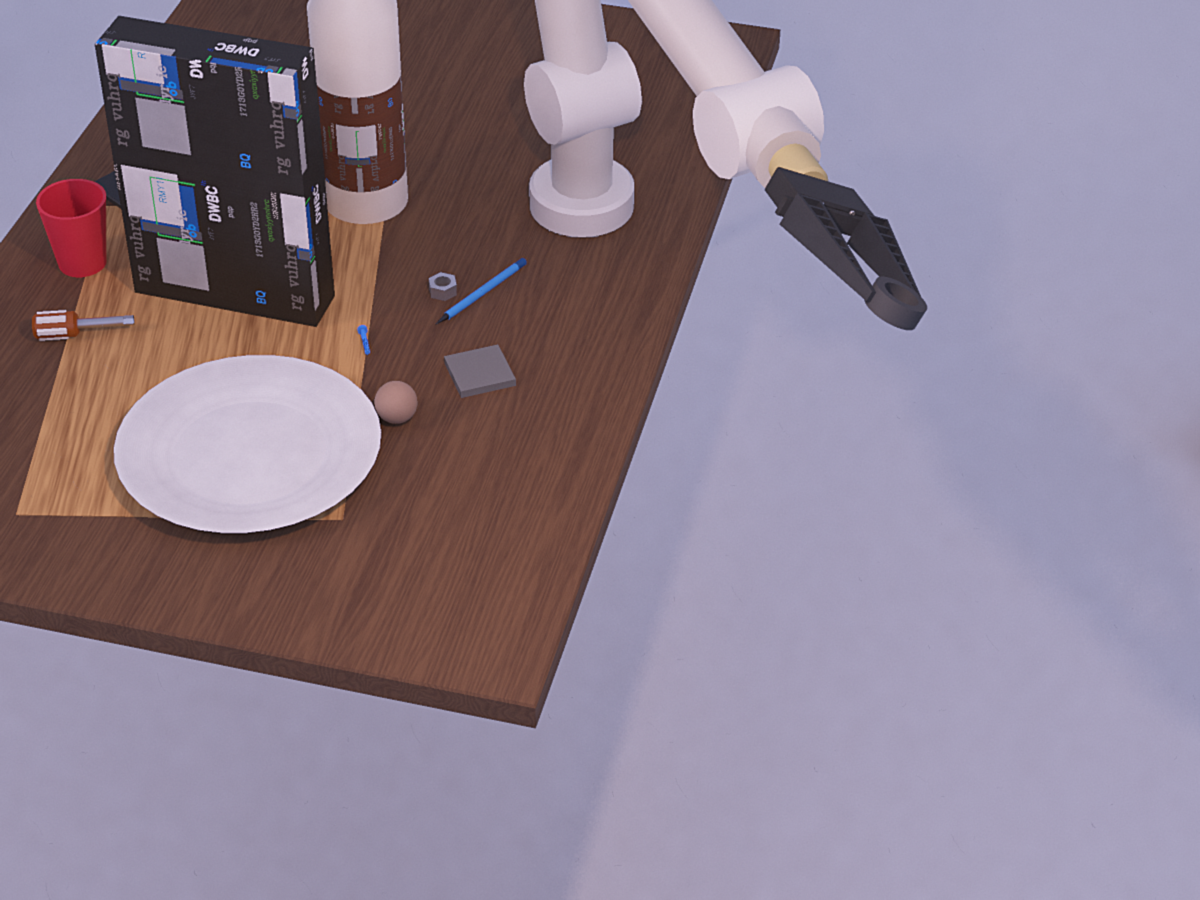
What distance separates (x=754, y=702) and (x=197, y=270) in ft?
3.371

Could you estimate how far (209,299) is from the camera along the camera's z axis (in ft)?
7.281

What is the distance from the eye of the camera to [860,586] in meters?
3.030

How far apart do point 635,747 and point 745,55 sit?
106.6cm

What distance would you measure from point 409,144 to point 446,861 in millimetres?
858

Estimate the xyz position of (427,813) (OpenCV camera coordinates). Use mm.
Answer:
(-210, 442, 2737)

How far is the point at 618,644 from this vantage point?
294.7 centimetres

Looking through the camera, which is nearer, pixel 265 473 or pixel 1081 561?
pixel 265 473

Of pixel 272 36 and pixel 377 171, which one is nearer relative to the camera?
pixel 377 171

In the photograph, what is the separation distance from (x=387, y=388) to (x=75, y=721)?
97.5 centimetres

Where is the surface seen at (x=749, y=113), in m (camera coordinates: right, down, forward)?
(0.133, -0.300, 2.007)

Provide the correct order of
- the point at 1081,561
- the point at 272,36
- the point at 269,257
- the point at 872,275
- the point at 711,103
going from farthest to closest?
the point at 872,275, the point at 1081,561, the point at 272,36, the point at 269,257, the point at 711,103

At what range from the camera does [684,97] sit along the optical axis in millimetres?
2513

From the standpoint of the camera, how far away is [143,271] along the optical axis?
7.280ft

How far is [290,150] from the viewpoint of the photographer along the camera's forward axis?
2067mm

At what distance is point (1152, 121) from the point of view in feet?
12.666

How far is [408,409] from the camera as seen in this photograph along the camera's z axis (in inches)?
81.97
